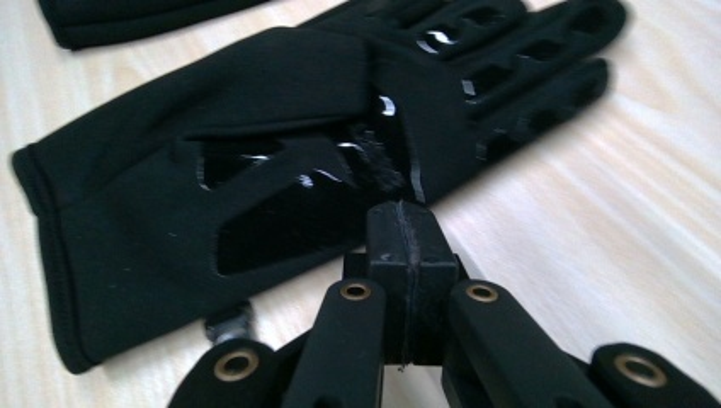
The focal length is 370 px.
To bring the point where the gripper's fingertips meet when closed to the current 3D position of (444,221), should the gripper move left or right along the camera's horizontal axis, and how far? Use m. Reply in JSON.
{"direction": "right", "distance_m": 0.019}

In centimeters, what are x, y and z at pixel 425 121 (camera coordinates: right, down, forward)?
(2.1, -2.6, 11.8)

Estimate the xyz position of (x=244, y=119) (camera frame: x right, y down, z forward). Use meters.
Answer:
(-0.038, -0.027, 0.120)

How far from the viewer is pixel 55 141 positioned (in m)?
0.129

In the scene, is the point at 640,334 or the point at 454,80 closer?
the point at 640,334

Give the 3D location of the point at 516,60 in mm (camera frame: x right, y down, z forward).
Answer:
(55, -50, 128)

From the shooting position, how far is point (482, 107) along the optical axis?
123 mm

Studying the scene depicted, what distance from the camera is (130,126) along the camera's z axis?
0.125 metres

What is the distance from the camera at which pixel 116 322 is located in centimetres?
10.4

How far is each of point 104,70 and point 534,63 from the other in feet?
0.583

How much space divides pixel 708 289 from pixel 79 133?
20.7 centimetres

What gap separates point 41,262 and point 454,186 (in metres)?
0.128

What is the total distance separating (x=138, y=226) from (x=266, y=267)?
0.138 ft

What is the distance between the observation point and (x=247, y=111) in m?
0.121

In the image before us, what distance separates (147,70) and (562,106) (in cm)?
16.7

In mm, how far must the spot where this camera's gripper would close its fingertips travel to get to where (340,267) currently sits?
19

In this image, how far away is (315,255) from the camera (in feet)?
0.344

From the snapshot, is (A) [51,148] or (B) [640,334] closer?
(B) [640,334]

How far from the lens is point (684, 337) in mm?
103

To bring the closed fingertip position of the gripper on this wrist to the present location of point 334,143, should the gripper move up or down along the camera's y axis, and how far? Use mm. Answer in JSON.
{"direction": "up", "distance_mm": 25}

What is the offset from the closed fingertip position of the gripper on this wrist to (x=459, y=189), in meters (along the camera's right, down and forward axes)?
(0.025, -0.011, 0.014)

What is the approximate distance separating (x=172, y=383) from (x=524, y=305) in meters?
0.106

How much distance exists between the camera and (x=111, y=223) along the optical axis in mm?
113

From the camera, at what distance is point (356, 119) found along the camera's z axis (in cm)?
11.8
